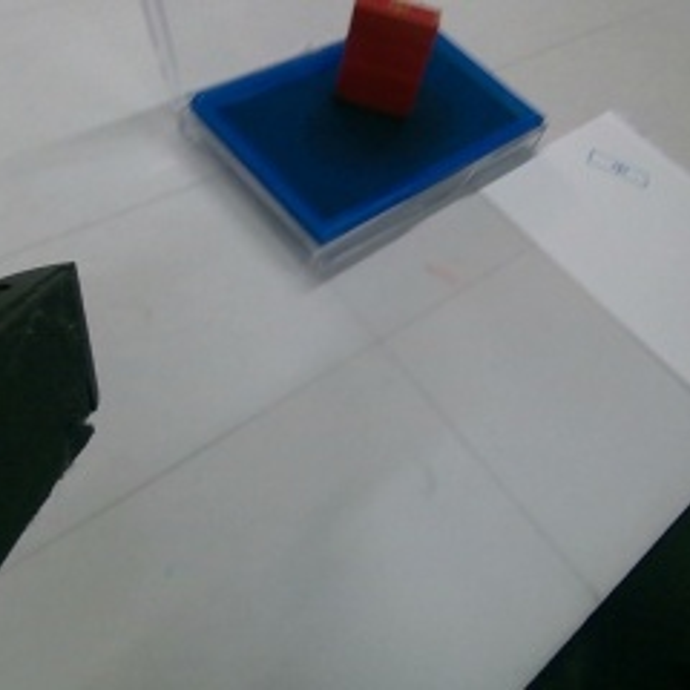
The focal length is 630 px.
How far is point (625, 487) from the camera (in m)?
0.209
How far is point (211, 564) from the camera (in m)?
0.169
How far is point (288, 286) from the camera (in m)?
0.223
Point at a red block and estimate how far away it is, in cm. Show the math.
Location: (392, 33)
Endpoints: (345, 44), (426, 64)
Span in pixels = sqrt((426 - 345)^2 + (64 - 44)^2) = 83 px
Real span: about 3.2 cm
Depth = focal length * real span / span in pixels = 630 * 3.2 / 83 = 24.3 cm
